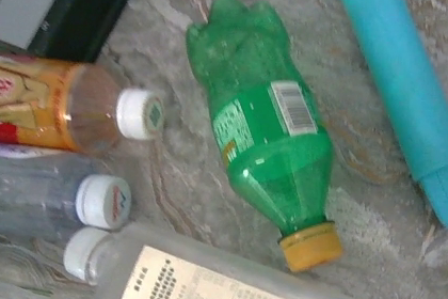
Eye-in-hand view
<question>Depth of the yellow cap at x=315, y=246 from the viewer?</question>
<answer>around 20.8 centimeters</answer>
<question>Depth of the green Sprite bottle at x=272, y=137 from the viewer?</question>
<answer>around 20.7 centimeters</answer>
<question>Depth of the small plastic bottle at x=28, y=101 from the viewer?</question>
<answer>around 24.3 centimeters</answer>
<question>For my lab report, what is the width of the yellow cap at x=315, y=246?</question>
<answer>around 1.8 centimeters</answer>
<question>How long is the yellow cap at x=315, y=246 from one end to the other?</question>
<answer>around 2.8 centimeters</answer>
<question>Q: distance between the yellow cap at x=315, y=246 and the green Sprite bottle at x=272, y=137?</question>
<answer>around 5.8 centimeters</answer>
